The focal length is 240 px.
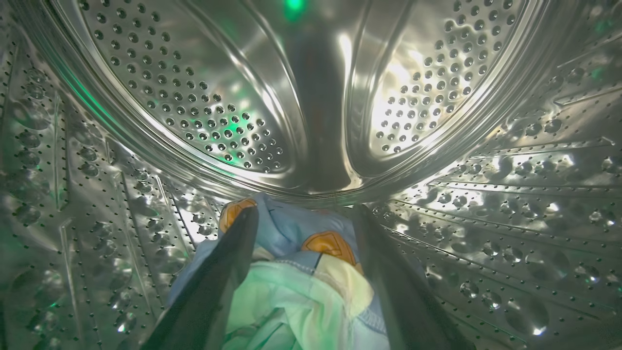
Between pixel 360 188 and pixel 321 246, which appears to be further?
pixel 360 188

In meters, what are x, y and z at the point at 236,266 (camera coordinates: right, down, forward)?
(-0.025, 0.033, 0.079)

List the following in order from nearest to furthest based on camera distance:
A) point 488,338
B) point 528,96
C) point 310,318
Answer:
point 310,318, point 488,338, point 528,96

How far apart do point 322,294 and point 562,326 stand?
0.153m

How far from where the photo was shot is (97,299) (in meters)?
0.143

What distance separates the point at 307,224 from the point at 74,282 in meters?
0.150

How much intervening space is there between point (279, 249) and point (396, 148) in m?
0.197

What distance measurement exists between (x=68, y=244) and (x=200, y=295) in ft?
0.512

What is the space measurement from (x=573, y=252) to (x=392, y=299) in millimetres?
180

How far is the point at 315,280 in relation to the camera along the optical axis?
11.0 centimetres

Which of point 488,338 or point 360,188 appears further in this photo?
point 360,188

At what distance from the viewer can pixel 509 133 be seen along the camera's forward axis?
0.748 feet

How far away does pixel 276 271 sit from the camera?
0.116 m

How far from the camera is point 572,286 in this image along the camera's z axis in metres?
0.142

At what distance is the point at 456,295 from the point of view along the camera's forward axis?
185 mm

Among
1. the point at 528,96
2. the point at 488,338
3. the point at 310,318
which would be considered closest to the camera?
the point at 310,318

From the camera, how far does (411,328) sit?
0.058 m

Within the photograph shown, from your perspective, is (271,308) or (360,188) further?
(360,188)

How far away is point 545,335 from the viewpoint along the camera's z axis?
0.136m

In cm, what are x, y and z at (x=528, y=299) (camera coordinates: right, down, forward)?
(14.7, 8.9, 15.5)

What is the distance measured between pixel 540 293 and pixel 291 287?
170mm

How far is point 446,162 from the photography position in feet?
0.857

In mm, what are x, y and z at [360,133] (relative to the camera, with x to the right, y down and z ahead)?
(54, -38, 262)
